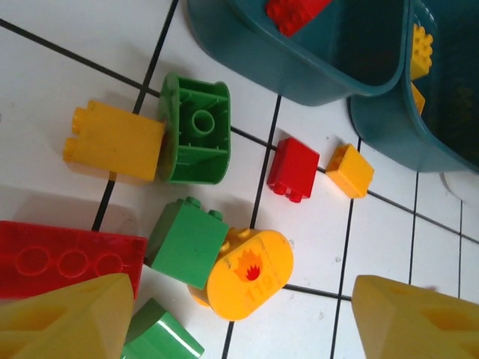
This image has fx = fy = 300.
### In this wrist-camera image, is the yellow lego at [349, 171] closer to the camera than the green brick at [187, 237] or farther from it?
farther

### Ignoring horizontal offset, is the green brick at [187, 237] down or up from the red lego at [295, 162] in the frame?
down

### If the robot picked up the yellow lego at [349, 171], would it need to carry it left or right to reach the green brick at [187, 237]?
left

### Tell me if the yellow lego at [349, 171] is up or down from the green brick at [187, 237] in this photo.
up

### Compared with the green brick at [187, 237], which side is the red lego at [295, 162] on in the image, left or right?
right

### In this gripper camera view, is the red lego at [295, 162] too wide to fit between fingers that open to 53 millimeters?
nope

### Is the yellow lego at [349, 171] too wide to fit in a gripper that opens to 20 millimeters?
yep

